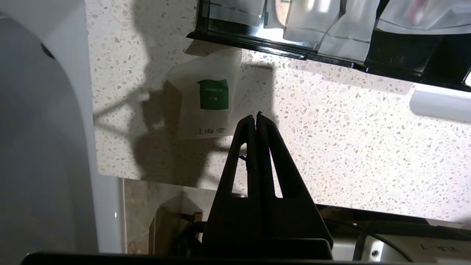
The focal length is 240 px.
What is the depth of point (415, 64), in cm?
20.7
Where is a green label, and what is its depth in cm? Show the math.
Location: (213, 88)
Opposite edges: (199, 94), (228, 94)
Apparent span = 228 - 199 = 29 px
Physical span ≈ 2.6 cm
Depth = focal length × physical span / apparent span = 240 × 2.6 / 29 = 21.5 cm
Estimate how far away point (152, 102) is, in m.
0.242
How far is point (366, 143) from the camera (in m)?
0.260
